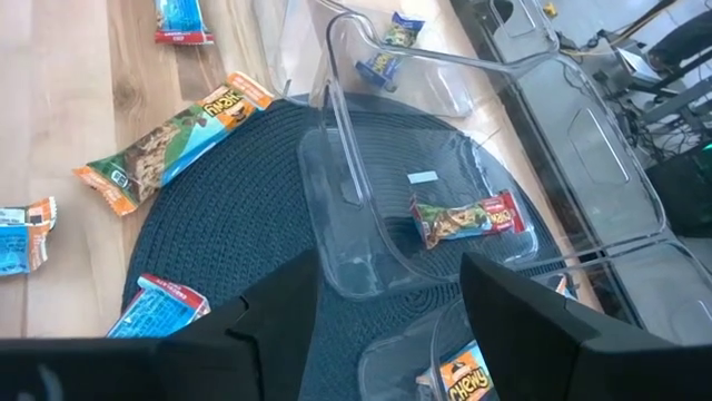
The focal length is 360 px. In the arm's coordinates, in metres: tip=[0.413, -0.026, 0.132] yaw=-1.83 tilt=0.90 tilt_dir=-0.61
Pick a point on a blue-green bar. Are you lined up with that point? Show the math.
Blue-green bar: at (383, 65)
Going straight down, the gripper lands at: (281, 326)
Gap right in the picture ≈ 0.050 m
Gap up in the picture ≈ 0.197 m
Picture right, in the arm's axes = (cos(yaw), sin(yaw)) = (cos(-1.83), sin(-1.83)) = (-0.256, -0.967)
Picture up, in the arm's axes = (-sin(yaw), cos(yaw)) = (0.967, -0.256)
Move = gap right × picture right + gap up × picture up = 0.050 × (-0.256, -0.967) + 0.197 × (0.967, -0.256) = (0.178, -0.099) m
Target = tip + move = (0.413, -0.026) + (0.178, -0.099) = (0.591, -0.125) m
Distance to move = √(0.178² + (-0.099)²) = 0.204 m
Lined up (within 0.02 m)? 0.204 ≥ 0.02, so no
